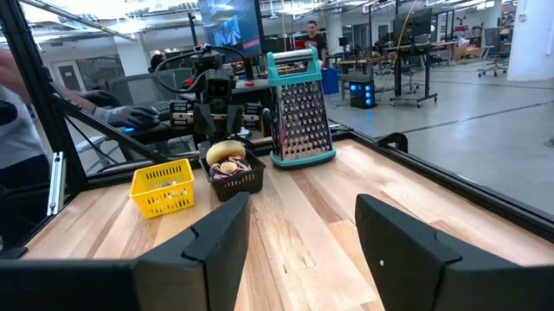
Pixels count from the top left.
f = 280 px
From the viewpoint of this shot, is the yellowish bun located at (226, 151) under 20cm away? (yes/no)
No
The black basket located at (237, 179) and the yellowish bun located at (226, 151): distance?
7.9cm
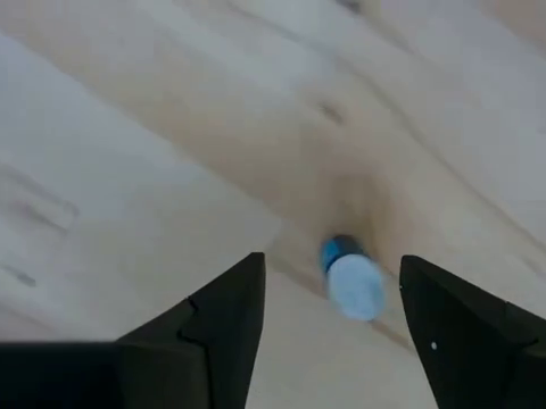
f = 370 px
From the viewpoint of this shot, is the blue cap located at (353, 282) under 7cm away? (yes/no)
No
The blue cap located at (353, 282) and pixel (390, 64): distance?
7.8cm
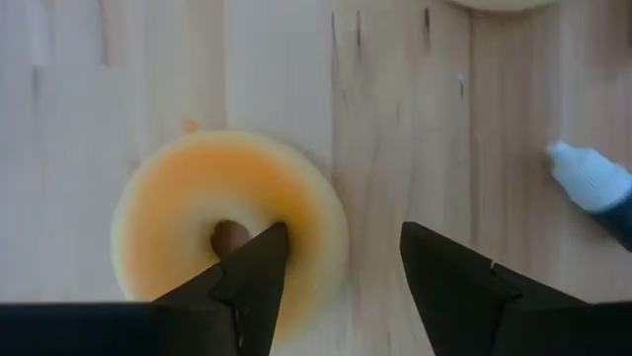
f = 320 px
From the viewpoint of this shot, is pixel (295, 146) under 19cm away? (yes/no)
Yes
The donuts located at (163, 237) and pixel (197, 33): distance?
8.8cm
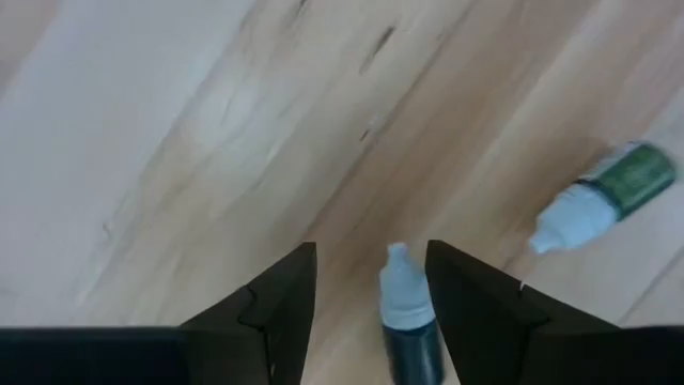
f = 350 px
From the viewpoint of this shot, is pixel (324, 354) under 20cm away? (yes/no)
Yes
Pixel (324, 354) and the small dropper bottle located at (406, 320): distance?
3.7cm
